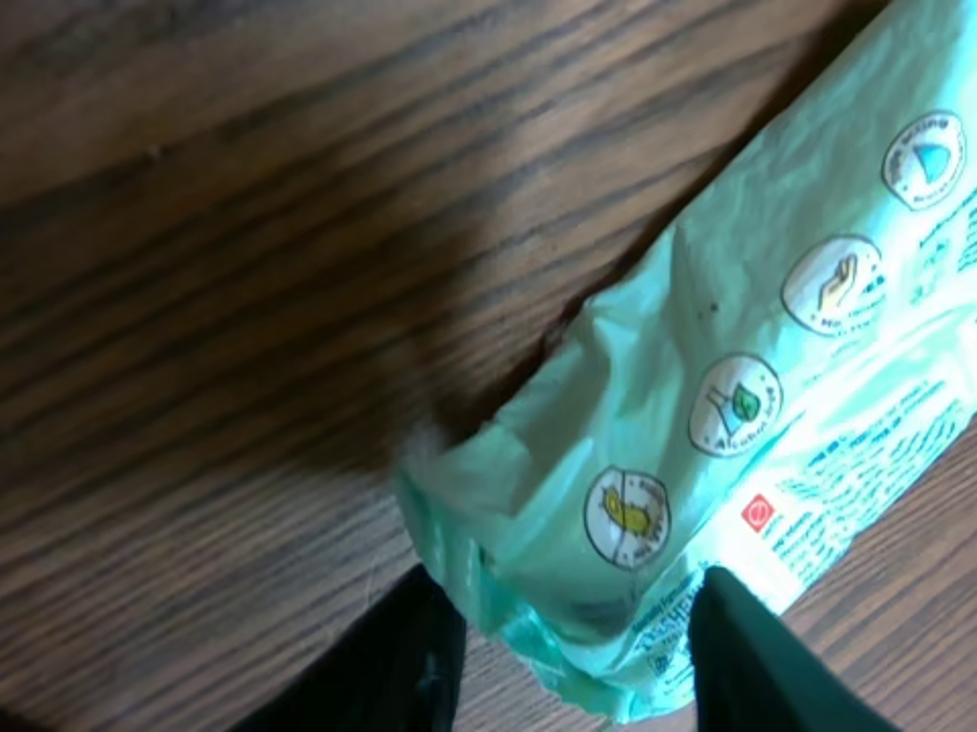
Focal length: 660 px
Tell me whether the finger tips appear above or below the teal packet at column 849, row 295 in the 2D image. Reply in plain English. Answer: The finger tips appear below the teal packet at column 849, row 295 in the 2D image.
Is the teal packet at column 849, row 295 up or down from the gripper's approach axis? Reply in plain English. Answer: To aim directly at the teal packet at column 849, row 295, the end effector must shift, in its own frame, up.
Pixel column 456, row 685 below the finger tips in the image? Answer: Yes.
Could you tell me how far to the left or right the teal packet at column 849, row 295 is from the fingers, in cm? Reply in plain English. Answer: Relative to the jaws, the side-to-side position of the teal packet at column 849, row 295 is 4.0cm to the right.
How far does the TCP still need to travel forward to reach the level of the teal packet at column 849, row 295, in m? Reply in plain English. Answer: Depth-wise, along the approach, the teal packet at column 849, row 295 lies in front of the fingers by 0.016m.
